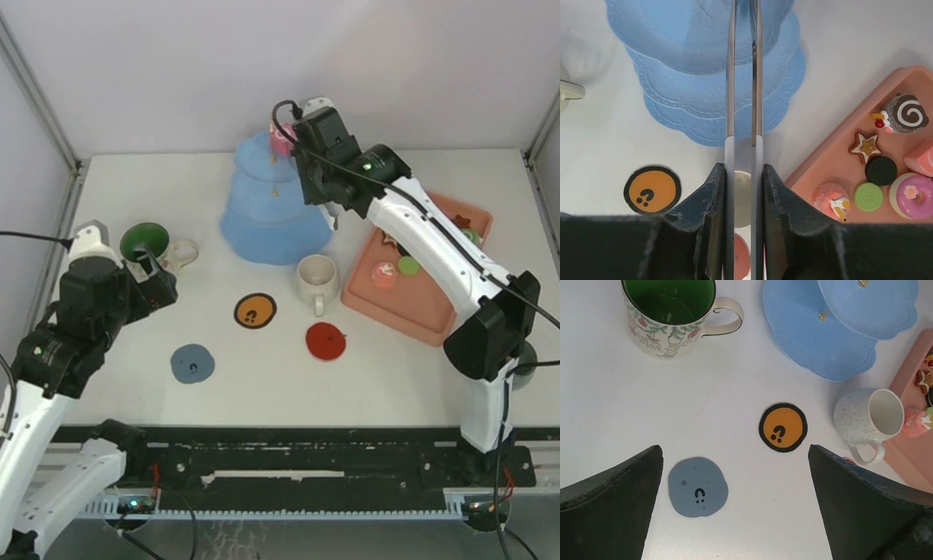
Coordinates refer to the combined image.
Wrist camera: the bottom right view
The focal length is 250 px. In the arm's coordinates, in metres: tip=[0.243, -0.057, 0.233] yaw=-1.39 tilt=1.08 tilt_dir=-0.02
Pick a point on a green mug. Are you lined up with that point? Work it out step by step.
Green mug: pixel (668, 315)
Where the gripper would land if lowered vertically: (683, 458)
Error right in the image ≈ -0.031 m
Error up in the image ≈ 0.212 m
Image right, in the arm's axes = (cos(yaw), sin(yaw)) = (cos(-1.39), sin(-1.39)) = (0.180, -0.984)
Image up, in the arm's axes = (-sin(yaw), cos(yaw)) = (0.984, 0.180)
Move = error right × image right + error up × image up = -0.031 × (0.180, -0.984) + 0.212 × (0.984, 0.180) = (0.203, 0.069) m
Target = tip + move = (0.243, -0.057) + (0.203, 0.069) = (0.446, 0.012) m
Distance to move = √(0.203² + 0.069²) = 0.214 m
Lined up (within 0.02 m)? 0.214 ≥ 0.02, so no
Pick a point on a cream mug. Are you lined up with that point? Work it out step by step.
Cream mug: pixel (869, 417)
Where the gripper would land if lowered vertically: (683, 458)
Error right in the image ≈ 0.262 m
Error up in the image ≈ 0.059 m
Image right, in the arm's axes = (cos(yaw), sin(yaw)) = (cos(-1.39), sin(-1.39)) = (0.180, -0.984)
Image up, in the arm's axes = (-sin(yaw), cos(yaw)) = (0.984, 0.180)
Move = error right × image right + error up × image up = 0.262 × (0.180, -0.984) + 0.059 × (0.984, 0.180) = (0.105, -0.247) m
Target = tip + move = (0.243, -0.057) + (0.105, -0.247) = (0.348, -0.304) m
Distance to move = √(0.105² + (-0.247)²) = 0.268 m
Lined up (within 0.02 m)? 0.268 ≥ 0.02, so no
